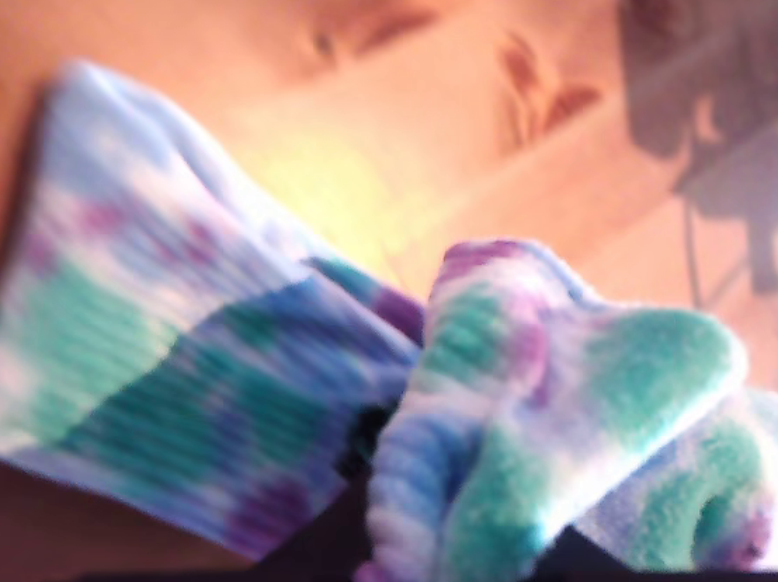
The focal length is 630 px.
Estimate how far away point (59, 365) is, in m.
0.14
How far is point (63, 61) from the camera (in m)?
0.15
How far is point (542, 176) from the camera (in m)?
0.22
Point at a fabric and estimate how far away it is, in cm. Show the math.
Position in the image: (183, 358)
Edge pixels: (10, 261), (757, 561)
Size in pixels = sqrt((757 - 10)^2 + (561 - 261)^2) = 805 px
Physical size: about 17.7 cm
Distance from the camera = focal length * physical size / size in pixels = 630 * 17.7 / 805 = 13.9 cm
